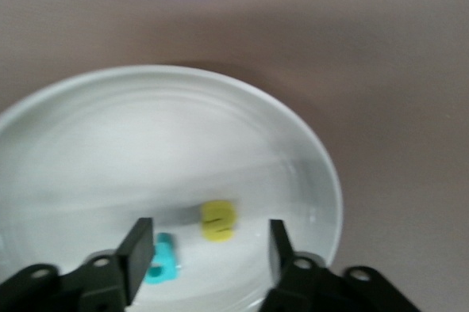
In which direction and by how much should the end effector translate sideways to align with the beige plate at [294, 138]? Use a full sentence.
Laterally, the beige plate at [294, 138] lies away from the gripper tips by 0.042 m right.
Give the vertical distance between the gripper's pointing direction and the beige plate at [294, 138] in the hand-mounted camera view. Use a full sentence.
On the wrist cam picture, the beige plate at [294, 138] is away from where the fingers aim, vertically, by 0.052 m up.
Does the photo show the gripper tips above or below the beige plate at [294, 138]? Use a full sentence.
In the photo, the gripper tips are below the beige plate at [294, 138].
